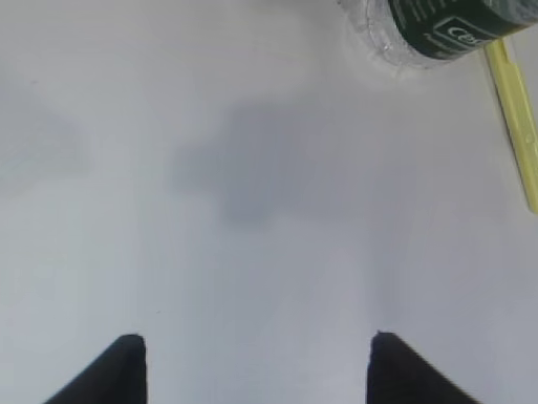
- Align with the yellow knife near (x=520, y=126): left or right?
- Right
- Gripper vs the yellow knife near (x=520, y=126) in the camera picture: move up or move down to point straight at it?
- Up
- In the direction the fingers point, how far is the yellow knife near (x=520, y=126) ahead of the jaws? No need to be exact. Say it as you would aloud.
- Nineteen centimetres
